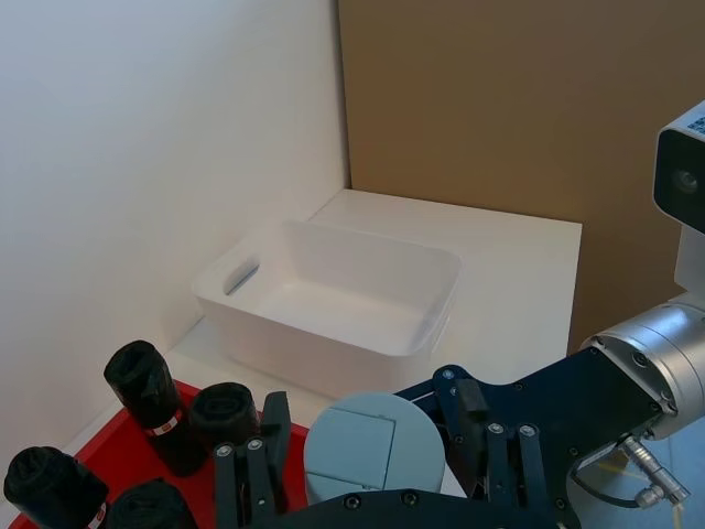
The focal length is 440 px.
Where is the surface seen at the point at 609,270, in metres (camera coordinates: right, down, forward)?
(0.489, 0.022, 0.827)

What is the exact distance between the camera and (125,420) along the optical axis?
16.90 inches

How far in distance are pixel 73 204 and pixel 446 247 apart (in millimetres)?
560

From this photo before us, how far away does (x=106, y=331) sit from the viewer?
1.664ft

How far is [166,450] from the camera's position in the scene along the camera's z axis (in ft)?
1.334

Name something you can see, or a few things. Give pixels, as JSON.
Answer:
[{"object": "white box", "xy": [320, 331]}]

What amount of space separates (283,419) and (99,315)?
1.394 feet

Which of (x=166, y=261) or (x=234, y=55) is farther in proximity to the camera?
(x=234, y=55)

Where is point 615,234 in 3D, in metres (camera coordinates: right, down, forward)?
(0.475, -0.046, 0.787)

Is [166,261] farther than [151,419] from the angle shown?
Yes

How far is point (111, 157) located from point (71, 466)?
316 mm

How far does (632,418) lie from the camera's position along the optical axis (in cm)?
19.8

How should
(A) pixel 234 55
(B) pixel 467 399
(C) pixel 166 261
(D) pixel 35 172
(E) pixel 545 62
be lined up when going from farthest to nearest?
(E) pixel 545 62 > (A) pixel 234 55 > (C) pixel 166 261 > (D) pixel 35 172 > (B) pixel 467 399

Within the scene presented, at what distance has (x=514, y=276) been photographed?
688 millimetres

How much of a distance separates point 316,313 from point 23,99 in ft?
1.364

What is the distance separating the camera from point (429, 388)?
0.714 feet

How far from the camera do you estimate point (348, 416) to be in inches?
6.23

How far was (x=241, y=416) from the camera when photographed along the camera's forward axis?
0.318 metres
